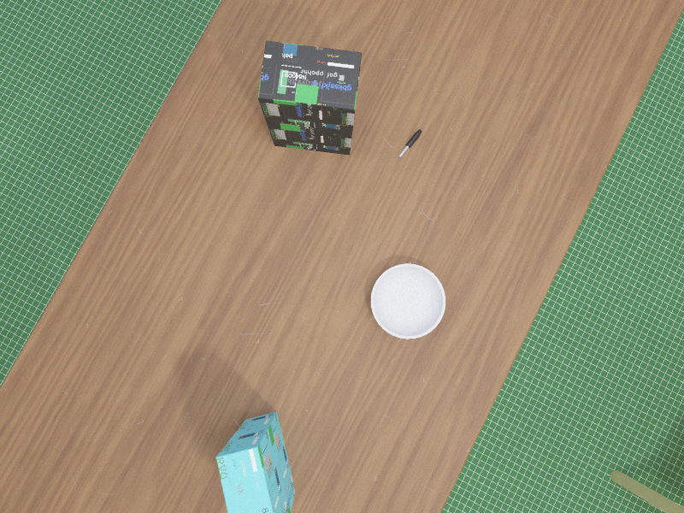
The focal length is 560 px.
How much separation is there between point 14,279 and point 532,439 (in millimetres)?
1353

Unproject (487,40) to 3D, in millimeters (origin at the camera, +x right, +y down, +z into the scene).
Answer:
(189, -280, 733)

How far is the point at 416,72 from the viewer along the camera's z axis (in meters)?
0.727

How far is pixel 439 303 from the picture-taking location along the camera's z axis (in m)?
0.683

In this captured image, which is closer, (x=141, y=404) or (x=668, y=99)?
(x=141, y=404)

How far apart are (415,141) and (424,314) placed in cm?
21.7

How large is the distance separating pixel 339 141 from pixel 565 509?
1.183 metres

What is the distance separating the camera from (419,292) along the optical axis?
696 millimetres

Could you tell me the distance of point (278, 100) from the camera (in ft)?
1.816

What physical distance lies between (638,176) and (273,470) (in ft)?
4.297

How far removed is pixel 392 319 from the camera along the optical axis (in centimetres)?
69.1

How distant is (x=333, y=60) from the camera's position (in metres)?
0.558

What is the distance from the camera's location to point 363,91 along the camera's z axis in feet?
2.374

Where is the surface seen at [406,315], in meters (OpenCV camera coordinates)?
(0.079, 0.073, 0.693)

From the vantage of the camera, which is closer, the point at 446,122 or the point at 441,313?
the point at 441,313

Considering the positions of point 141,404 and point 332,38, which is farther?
point 332,38

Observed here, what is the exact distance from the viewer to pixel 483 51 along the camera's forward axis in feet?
2.400
